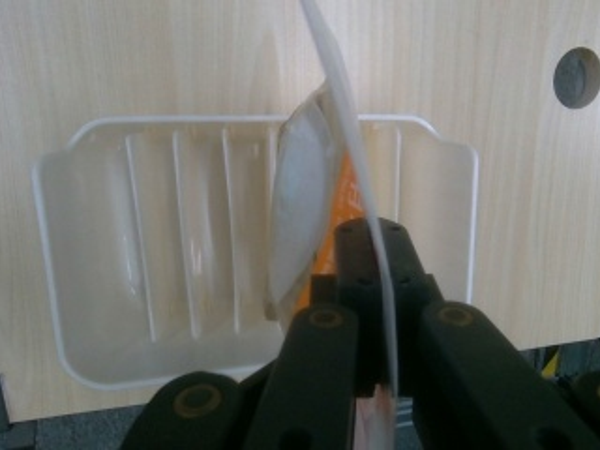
Question: Say which is more distant from the camera: the white ribbed tray at column 109, row 282 or pixel column 499, row 269.
A) the white ribbed tray at column 109, row 282
B) pixel column 499, row 269
Answer: B) pixel column 499, row 269

Question: Tell me if pixel column 413, row 284 is beyond 20 centimeters from the camera.
A) No
B) Yes
Answer: A) No

Question: How far off is pixel column 535, row 102 from whoever took this picture?
A) 33.2 centimeters
B) 23.4 centimeters
Answer: A) 33.2 centimeters

Question: What is the Euclidean distance between the white ribbed tray at column 109, row 282 and pixel column 499, row 269?
A) 18.8 centimeters
B) 32.5 centimeters
Answer: B) 32.5 centimeters

Question: Find the distance between pixel column 30, row 426 and the camera.
A) 20.5 centimeters
B) 36.7 centimeters
C) 118.6 centimeters
D) 66.0 centimeters
Answer: B) 36.7 centimeters

Question: Which one is deeper in the image, pixel column 518, row 419 or pixel column 141, row 59?
A) pixel column 518, row 419
B) pixel column 141, row 59
Answer: B) pixel column 141, row 59

